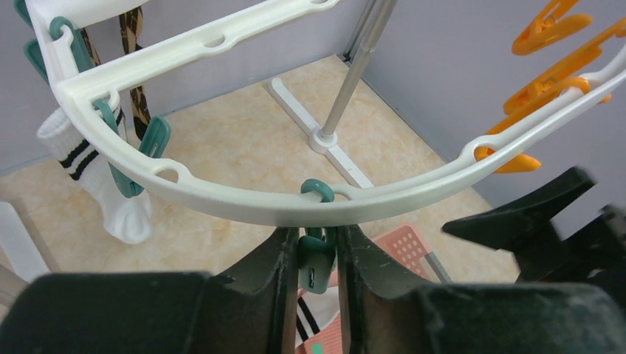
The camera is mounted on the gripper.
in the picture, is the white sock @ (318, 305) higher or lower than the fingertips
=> The white sock @ (318, 305) is lower in the picture.
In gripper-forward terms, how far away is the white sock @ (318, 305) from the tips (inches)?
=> It's 3.0 inches.
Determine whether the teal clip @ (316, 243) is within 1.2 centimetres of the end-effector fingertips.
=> No
